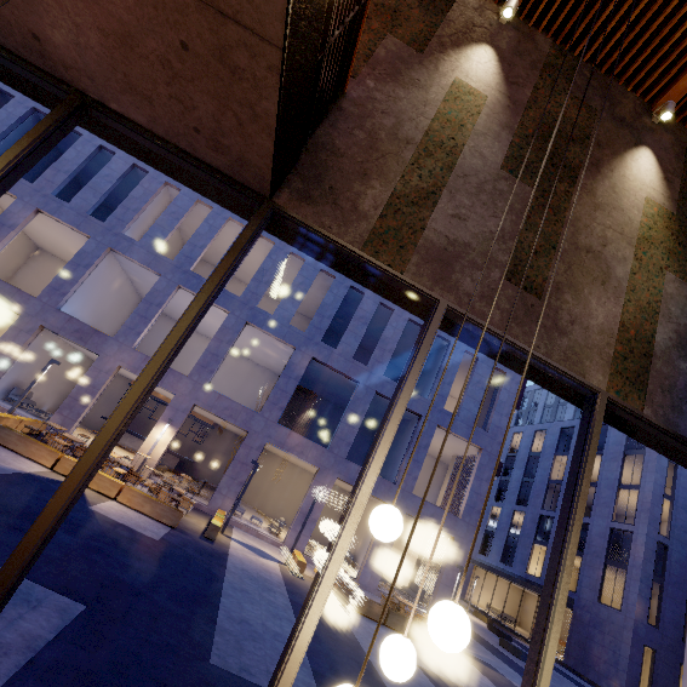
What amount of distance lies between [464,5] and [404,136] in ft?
8.94

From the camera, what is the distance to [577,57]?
568 centimetres

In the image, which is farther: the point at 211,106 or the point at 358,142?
the point at 358,142

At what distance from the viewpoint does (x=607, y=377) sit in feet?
13.7

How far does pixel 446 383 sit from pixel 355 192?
19.9 m

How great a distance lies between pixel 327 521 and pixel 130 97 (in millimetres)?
27171

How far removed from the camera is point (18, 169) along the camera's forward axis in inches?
134

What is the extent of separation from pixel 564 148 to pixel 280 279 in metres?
22.7

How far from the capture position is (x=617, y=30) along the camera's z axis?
5489mm

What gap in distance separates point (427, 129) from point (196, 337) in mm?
26081

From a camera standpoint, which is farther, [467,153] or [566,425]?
[566,425]

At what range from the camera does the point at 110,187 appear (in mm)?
21208

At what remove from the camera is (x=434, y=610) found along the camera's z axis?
1.79 m

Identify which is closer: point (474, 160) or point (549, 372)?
point (549, 372)

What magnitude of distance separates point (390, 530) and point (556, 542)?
8.19 ft

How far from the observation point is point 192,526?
45.6 feet

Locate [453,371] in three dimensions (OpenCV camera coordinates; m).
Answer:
(6.56, 1.65, 22.95)

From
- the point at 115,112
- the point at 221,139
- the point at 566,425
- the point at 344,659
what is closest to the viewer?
the point at 221,139

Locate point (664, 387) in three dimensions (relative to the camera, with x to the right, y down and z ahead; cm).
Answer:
(360, 49, 432)

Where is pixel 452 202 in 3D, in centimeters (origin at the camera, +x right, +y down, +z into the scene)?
(123, -158, 434)

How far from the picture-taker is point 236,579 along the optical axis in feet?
34.4

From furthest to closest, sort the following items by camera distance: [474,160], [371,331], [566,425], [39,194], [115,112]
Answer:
[566,425], [371,331], [39,194], [474,160], [115,112]

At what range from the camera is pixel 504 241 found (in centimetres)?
436
